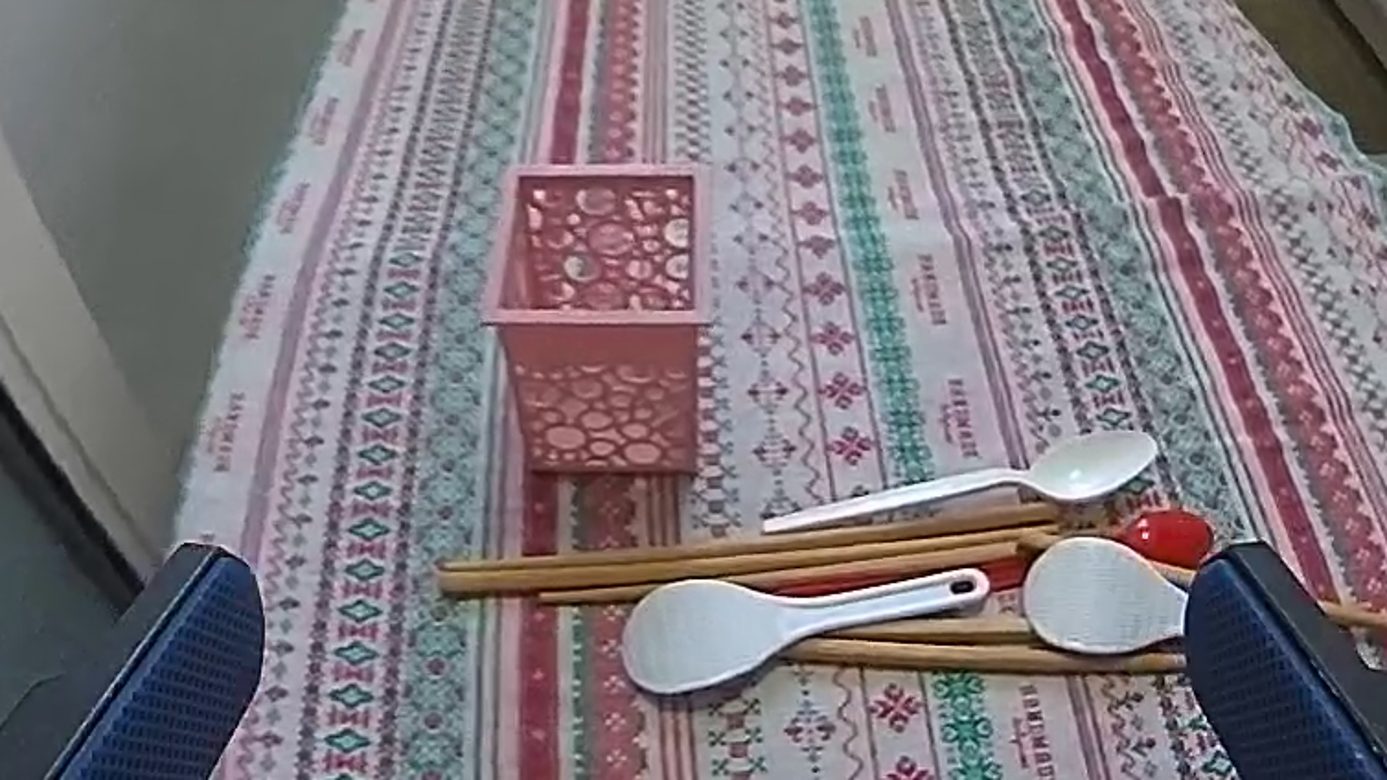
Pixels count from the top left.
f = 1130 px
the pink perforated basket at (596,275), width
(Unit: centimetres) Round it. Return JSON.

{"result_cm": 7}

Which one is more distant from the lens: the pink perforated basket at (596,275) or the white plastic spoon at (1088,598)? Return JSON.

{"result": "pink perforated basket"}

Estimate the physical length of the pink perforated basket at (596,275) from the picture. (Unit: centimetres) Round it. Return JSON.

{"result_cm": 12}

